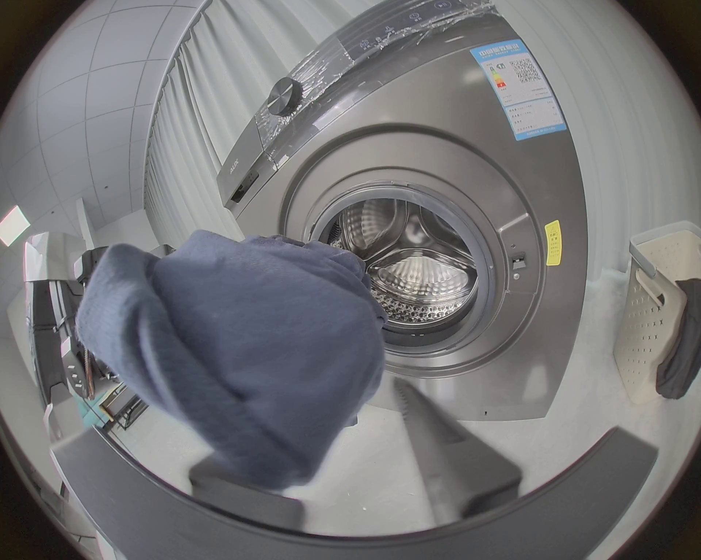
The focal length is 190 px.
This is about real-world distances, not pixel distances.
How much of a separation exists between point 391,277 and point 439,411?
429 mm

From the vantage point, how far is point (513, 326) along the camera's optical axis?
226mm

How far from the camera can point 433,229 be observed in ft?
1.594

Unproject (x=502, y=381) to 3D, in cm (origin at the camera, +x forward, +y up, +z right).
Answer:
(27.5, -19.6, 28.9)

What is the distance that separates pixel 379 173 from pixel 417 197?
0.058 m

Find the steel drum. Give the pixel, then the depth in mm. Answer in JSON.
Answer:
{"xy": [419, 281], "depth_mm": 579}

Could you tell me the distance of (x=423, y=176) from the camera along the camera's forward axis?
0.201 metres

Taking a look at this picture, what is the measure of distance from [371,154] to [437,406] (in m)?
0.556

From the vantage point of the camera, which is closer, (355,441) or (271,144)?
(271,144)

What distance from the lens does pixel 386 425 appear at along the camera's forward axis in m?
0.500

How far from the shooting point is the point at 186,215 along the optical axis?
1.536 meters

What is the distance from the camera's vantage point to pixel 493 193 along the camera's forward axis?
0.557 feet

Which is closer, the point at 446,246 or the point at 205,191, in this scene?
the point at 446,246

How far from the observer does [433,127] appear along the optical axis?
160mm

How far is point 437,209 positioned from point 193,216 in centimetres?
211.0

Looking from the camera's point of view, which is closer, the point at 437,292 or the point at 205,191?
the point at 437,292

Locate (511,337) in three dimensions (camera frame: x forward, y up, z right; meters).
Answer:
(0.233, -0.091, 0.249)

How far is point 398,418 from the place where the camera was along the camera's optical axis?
50.5 cm
